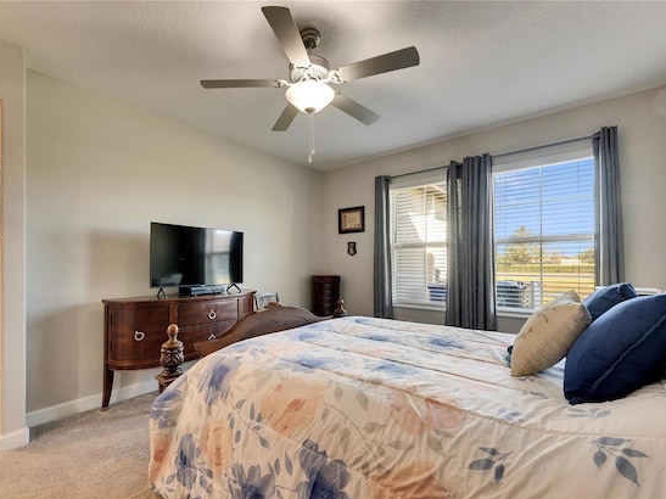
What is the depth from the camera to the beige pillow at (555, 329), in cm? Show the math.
Edge pixels: (577, 294), (514, 377)
True span across the line of sight ≈ 38.0 cm
Apparent span = √((577 − 514)² + (377 − 294)²) = 104 px
Focal length ≈ 330 px
Distance = focal length × true span / apparent span = 330 × 38.0 / 104 = 120.6 cm
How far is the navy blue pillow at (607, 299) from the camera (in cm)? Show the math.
Edge pixels: (587, 310), (631, 285)
True span across the line of sight ≈ 21.7 cm
Apparent span = √((631 − 587)² + (310 − 285)²) = 51 px
Distance = focal length × true span / apparent span = 330 × 21.7 / 51 = 140.4 cm
